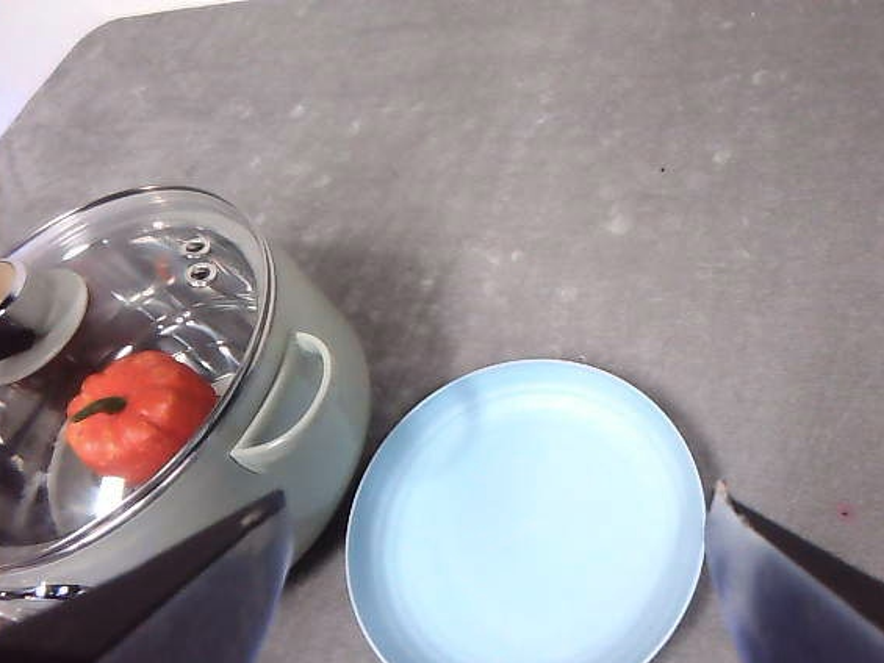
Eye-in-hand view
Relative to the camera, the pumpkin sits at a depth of 389mm.
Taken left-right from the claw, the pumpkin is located 196mm to the left.
